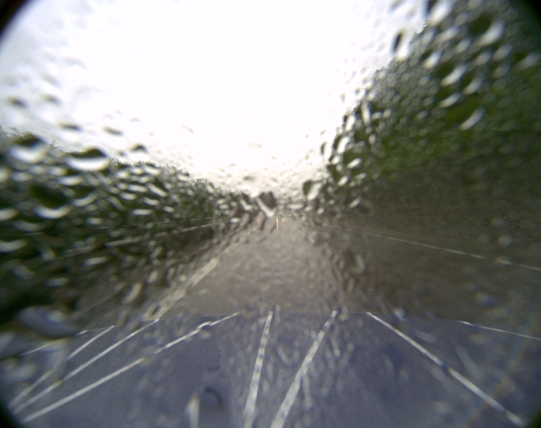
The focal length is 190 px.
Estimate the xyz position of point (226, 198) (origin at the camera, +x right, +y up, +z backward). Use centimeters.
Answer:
(-1786, 703, -7587)

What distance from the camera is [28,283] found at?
2710 mm

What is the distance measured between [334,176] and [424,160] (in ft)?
101

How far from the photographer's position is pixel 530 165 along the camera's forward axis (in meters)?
6.01

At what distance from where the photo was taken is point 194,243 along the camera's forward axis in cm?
833

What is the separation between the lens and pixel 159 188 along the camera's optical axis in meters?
27.0

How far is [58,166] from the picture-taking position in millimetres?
15933

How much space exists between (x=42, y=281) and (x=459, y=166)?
13569mm

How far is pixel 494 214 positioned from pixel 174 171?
1427 inches

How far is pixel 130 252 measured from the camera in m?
4.65

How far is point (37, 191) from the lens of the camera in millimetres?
14177

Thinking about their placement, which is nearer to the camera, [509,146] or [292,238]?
[509,146]

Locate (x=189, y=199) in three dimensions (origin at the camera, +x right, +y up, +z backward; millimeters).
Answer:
(-14421, 2912, -33297)

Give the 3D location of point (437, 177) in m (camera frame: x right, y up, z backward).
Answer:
(8.31, 1.94, -9.49)

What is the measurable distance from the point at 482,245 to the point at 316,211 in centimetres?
3103

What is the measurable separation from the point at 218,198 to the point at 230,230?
60311 mm

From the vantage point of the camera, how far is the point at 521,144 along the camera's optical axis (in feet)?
21.0

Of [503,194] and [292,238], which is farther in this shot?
[292,238]

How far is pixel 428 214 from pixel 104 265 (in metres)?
12.7

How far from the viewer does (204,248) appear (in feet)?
27.3

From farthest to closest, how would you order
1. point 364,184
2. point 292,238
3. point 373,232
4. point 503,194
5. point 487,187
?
point 364,184
point 373,232
point 292,238
point 487,187
point 503,194

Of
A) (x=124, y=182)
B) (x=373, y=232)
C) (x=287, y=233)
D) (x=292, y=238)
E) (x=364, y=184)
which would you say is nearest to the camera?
(x=292, y=238)

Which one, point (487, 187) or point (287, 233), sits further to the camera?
point (287, 233)
